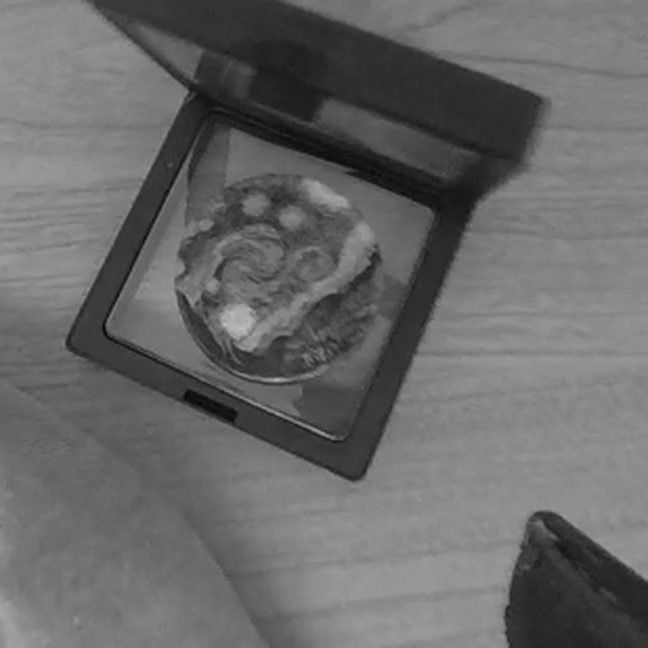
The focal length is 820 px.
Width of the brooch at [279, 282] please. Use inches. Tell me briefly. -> Roughly 1.7 inches.
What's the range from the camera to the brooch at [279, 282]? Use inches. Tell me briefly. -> About 6.8 inches from the camera.
